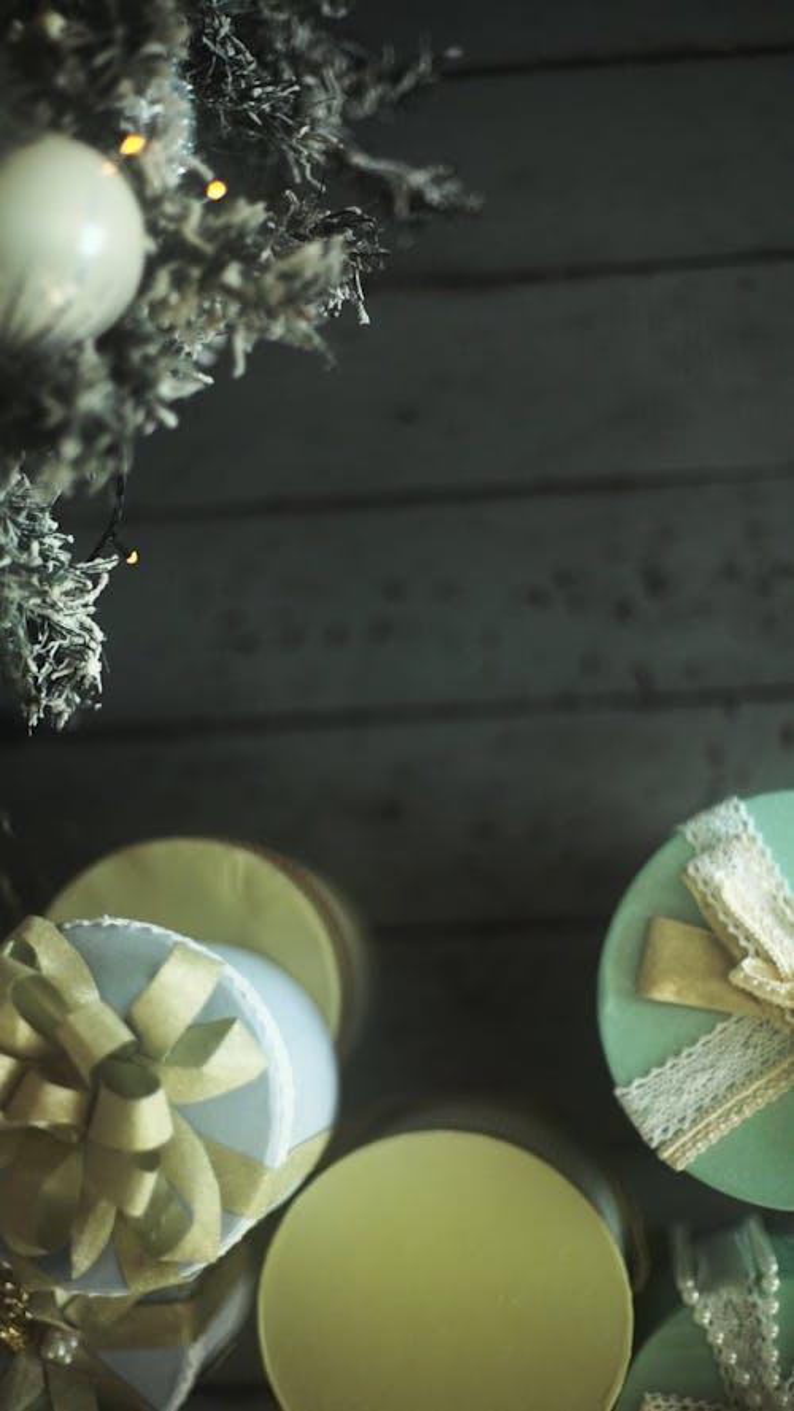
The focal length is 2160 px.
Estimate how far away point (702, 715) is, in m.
1.32
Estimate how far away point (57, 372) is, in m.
0.79
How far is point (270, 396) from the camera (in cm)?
136.3
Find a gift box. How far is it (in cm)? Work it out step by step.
Location: (237, 911)
Endpoints: (100, 861), (367, 968)
Apparent size = √((367 - 100)² + (968 - 861)²) = 288 px
Actual size ≈ 15.0 cm
Distance from the camera = focal length × actual size / apparent size = 2160 × 15.0 / 288 = 112.5 cm
